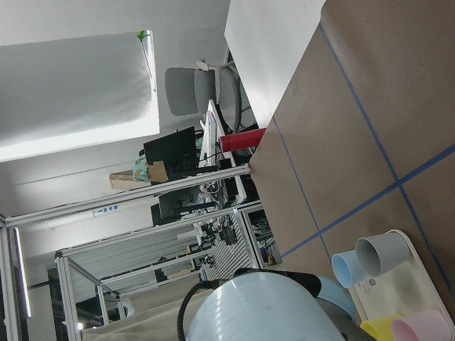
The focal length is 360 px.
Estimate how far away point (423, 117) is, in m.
0.600
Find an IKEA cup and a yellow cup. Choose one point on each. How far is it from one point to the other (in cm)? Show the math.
IKEA cup: at (349, 273), depth: about 78.4 cm
Yellow cup: at (379, 328), depth: about 72.7 cm
Gap across the image: about 10.6 cm
Depth gap = 78.4 - 72.7 = 5.7 cm
Straight-line distance = sqrt(gap across the image^2 + depth gap^2) = sqrt(10.6^2 + 5.7^2) = 12.0 cm
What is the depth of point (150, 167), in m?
2.217
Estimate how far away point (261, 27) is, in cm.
134.6
